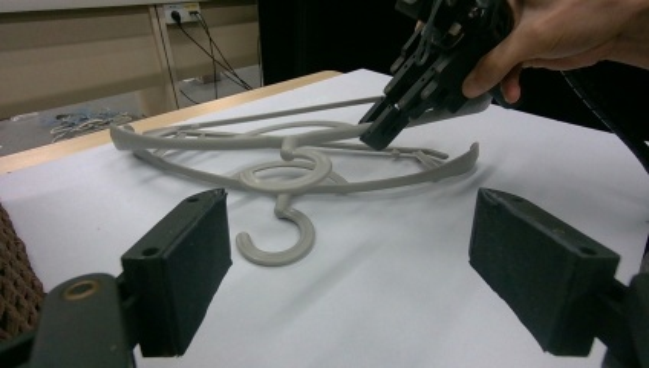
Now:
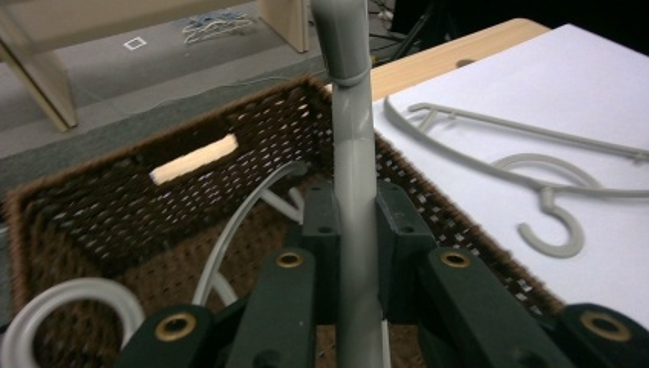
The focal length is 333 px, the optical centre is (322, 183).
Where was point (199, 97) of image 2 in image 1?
hidden
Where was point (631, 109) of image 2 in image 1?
hidden
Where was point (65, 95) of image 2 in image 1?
out of view
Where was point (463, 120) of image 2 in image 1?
[222, 143]
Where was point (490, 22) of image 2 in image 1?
hidden
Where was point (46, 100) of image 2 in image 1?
out of view
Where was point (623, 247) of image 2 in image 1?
[360, 241]
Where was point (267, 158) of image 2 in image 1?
out of view
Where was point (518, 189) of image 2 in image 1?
[256, 199]
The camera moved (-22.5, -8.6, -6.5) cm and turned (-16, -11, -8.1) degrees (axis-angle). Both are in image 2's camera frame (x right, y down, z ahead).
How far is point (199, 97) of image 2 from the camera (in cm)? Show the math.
In image 1: hidden, so can't triangulate
Estimated depth: about 155.3 cm
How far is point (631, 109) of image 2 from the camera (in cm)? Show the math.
In image 1: hidden, so can't triangulate
Estimated depth: about 47.4 cm
